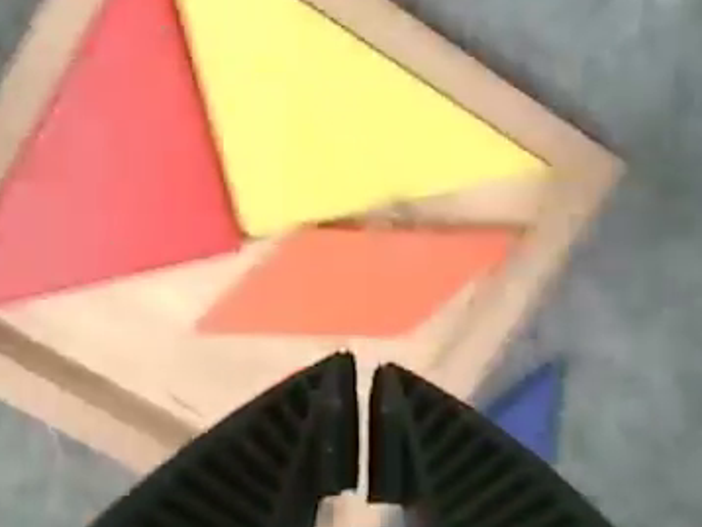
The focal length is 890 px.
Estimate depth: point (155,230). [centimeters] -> About 19.8 centimetres.
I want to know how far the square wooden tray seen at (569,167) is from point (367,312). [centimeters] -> About 5.7 centimetres.
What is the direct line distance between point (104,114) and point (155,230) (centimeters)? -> About 2.7 centimetres.
